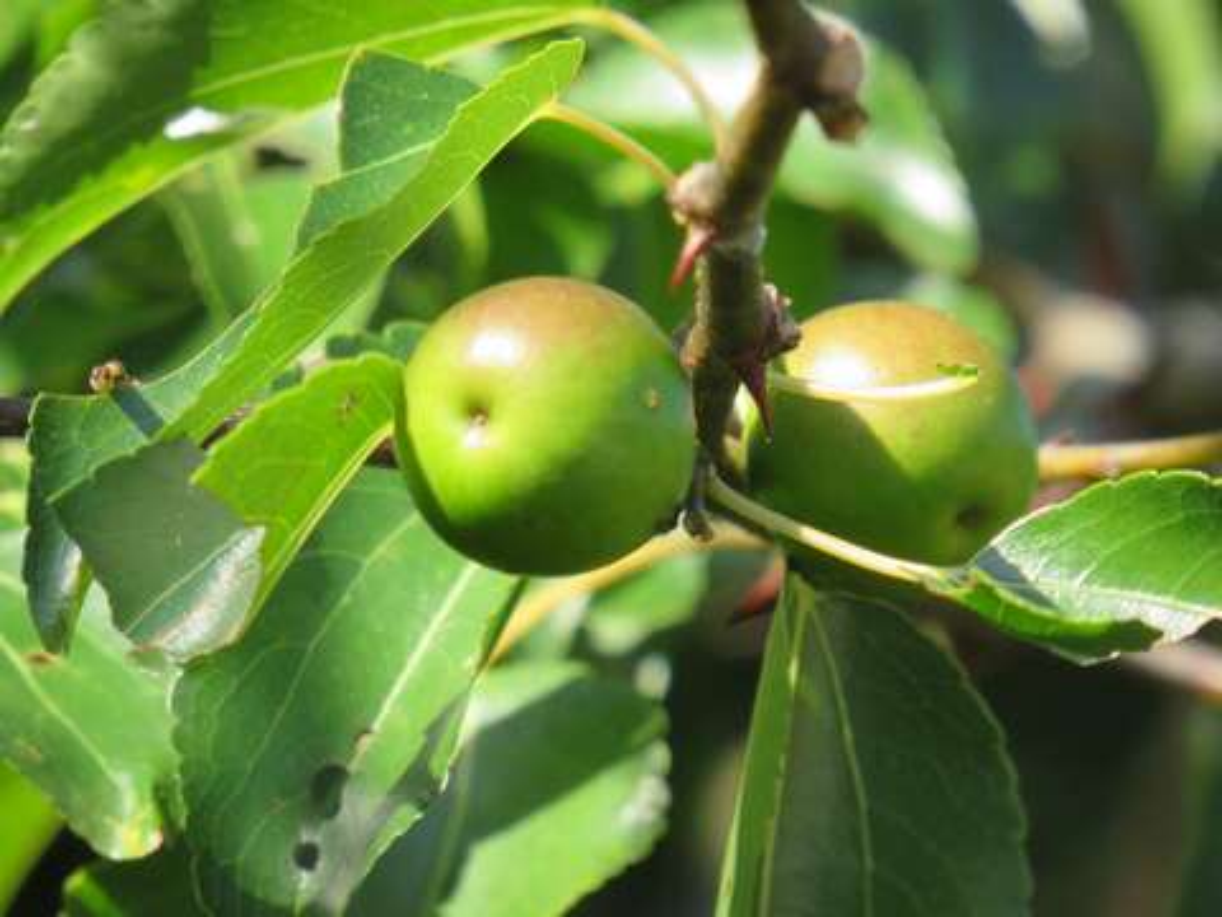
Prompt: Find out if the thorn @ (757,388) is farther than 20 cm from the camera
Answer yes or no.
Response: yes

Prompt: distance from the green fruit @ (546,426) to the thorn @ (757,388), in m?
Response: 0.015 m

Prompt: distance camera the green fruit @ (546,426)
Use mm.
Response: 243 mm

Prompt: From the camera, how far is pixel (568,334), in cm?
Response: 24.6 cm

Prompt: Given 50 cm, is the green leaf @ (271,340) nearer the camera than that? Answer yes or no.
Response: yes

